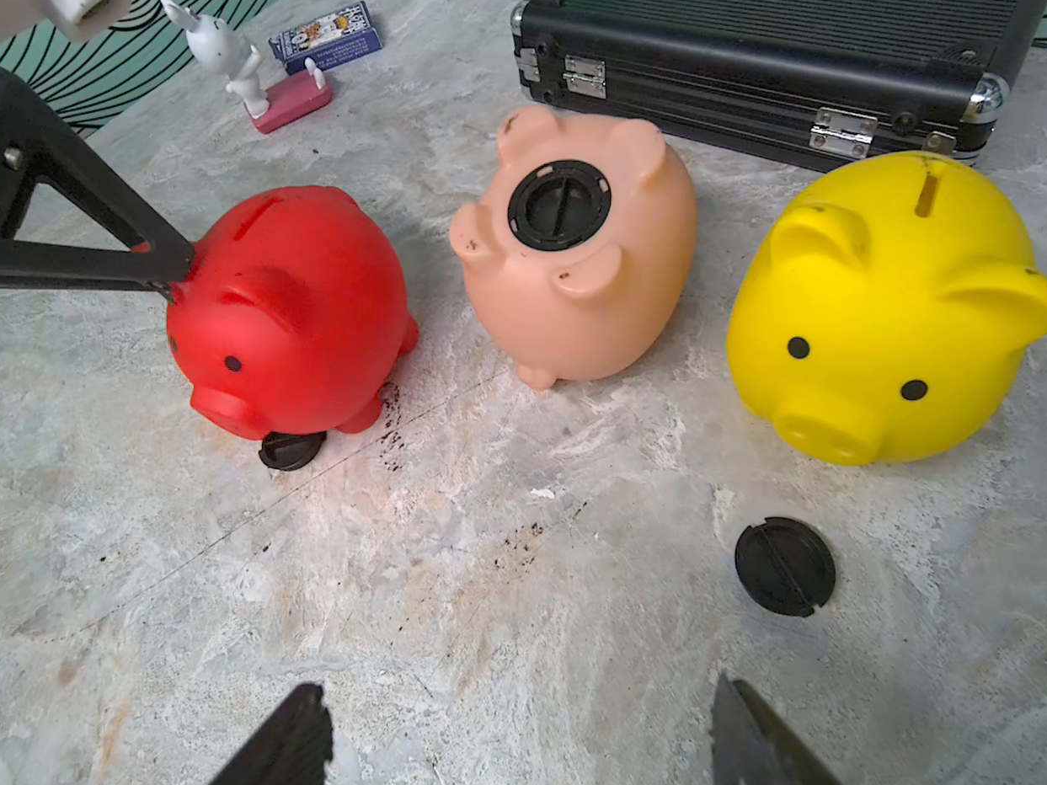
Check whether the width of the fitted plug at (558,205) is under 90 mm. Yep
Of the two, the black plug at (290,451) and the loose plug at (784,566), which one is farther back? The black plug
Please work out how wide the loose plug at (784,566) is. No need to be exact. Around 39 mm
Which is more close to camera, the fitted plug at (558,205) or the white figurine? The fitted plug
